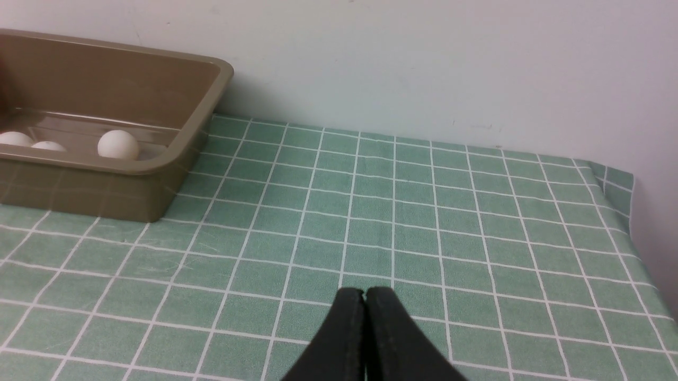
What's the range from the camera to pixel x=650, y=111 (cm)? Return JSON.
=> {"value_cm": 61.1}
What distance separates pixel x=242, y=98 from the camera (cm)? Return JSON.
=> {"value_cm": 63.8}
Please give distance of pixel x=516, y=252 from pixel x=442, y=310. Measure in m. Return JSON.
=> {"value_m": 0.124}
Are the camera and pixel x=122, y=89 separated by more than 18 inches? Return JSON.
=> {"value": true}
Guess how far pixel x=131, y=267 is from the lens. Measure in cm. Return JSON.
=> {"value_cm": 43.1}
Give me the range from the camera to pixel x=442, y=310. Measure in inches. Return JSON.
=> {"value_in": 17.0}
